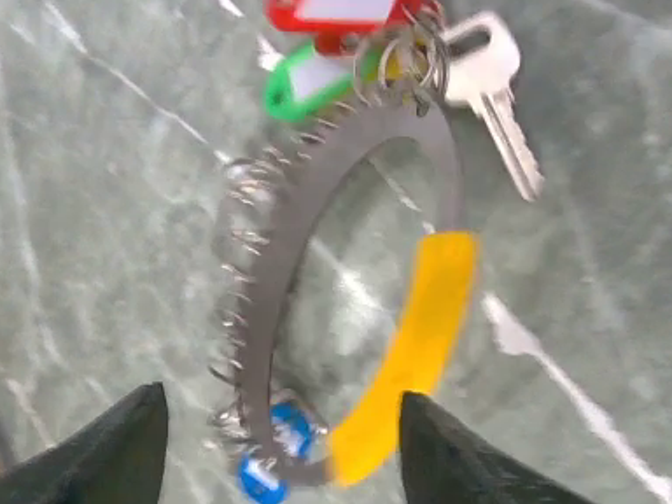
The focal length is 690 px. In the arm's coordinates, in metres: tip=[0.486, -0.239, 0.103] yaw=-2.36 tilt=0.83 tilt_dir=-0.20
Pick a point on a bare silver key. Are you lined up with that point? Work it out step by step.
Bare silver key: pixel (496, 95)
Where the gripper would land if lowered vertically: (407, 342)
Error right in the image ≈ 0.015 m
Error up in the image ≈ 0.071 m
Image right, in the arm's axes = (cos(yaw), sin(yaw)) = (cos(-2.36), sin(-2.36)) = (-0.710, -0.704)
Image up, in the arm's axes = (-sin(yaw), cos(yaw)) = (0.704, -0.710)
Move = error right × image right + error up × image up = 0.015 × (-0.710, -0.704) + 0.071 × (0.704, -0.710) = (0.039, -0.061) m
Target = tip + move = (0.486, -0.239) + (0.039, -0.061) = (0.525, -0.300) m
Length of the move = √(0.039² + (-0.061)²) = 0.072 m
Lined up (within 0.02 m)? 0.072 ≥ 0.02, so no
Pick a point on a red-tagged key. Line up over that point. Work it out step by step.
Red-tagged key: pixel (335, 0)
Where the gripper would land if lowered vertically: (407, 342)
Error right in the image ≈ -0.032 m
Error up in the image ≈ 0.100 m
Image right, in the arm's axes = (cos(yaw), sin(yaw)) = (cos(-2.36), sin(-2.36)) = (-0.710, -0.704)
Image up, in the arm's axes = (-sin(yaw), cos(yaw)) = (0.704, -0.710)
Move = error right × image right + error up × image up = -0.032 × (-0.710, -0.704) + 0.100 × (0.704, -0.710) = (0.093, -0.048) m
Target = tip + move = (0.486, -0.239) + (0.093, -0.048) = (0.579, -0.287) m
Length of the move = √(0.093² + (-0.048)²) = 0.105 m
Lined up before moving (within 0.02 m)? 0.105 ≥ 0.02, so no
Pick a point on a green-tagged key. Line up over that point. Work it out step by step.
Green-tagged key: pixel (307, 81)
Where the gripper would land if lowered vertically: (407, 342)
Error right in the image ≈ -0.046 m
Error up in the image ≈ 0.078 m
Image right, in the arm's axes = (cos(yaw), sin(yaw)) = (cos(-2.36), sin(-2.36)) = (-0.710, -0.704)
Image up, in the arm's axes = (-sin(yaw), cos(yaw)) = (0.704, -0.710)
Move = error right × image right + error up × image up = -0.046 × (-0.710, -0.704) + 0.078 × (0.704, -0.710) = (0.088, -0.023) m
Target = tip + move = (0.486, -0.239) + (0.088, -0.023) = (0.574, -0.262) m
Length of the move = √(0.088² + (-0.023)²) = 0.091 m
Lined up before moving (within 0.02 m)? 0.091 ≥ 0.02, so no
